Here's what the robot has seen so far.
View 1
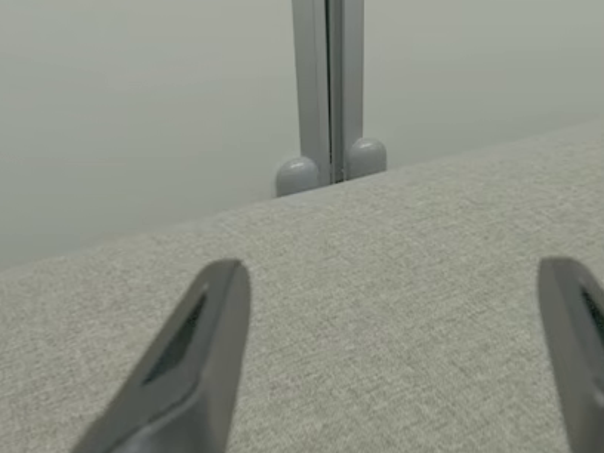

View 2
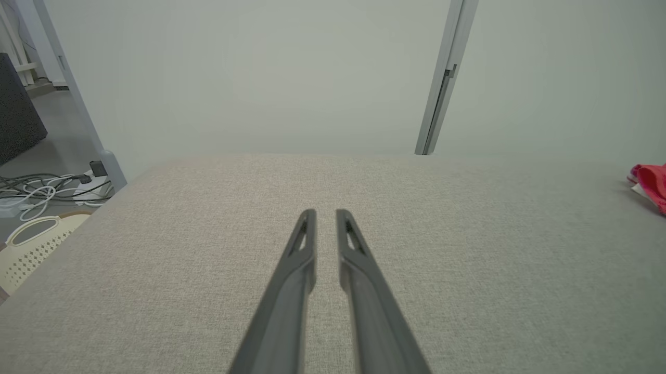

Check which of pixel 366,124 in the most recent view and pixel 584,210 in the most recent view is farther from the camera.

pixel 366,124 in the most recent view

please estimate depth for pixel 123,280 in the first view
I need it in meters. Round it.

0.28 meters

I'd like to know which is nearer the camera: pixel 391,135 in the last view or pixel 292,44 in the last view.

pixel 292,44 in the last view

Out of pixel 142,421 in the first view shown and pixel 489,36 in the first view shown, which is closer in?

pixel 142,421 in the first view shown

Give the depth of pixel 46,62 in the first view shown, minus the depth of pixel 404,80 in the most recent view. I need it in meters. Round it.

-0.16 meters

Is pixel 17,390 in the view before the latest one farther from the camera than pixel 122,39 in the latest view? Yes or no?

no

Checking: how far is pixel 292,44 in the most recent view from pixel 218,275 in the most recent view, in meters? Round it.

0.60 meters

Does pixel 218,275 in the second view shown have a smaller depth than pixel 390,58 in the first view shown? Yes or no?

yes

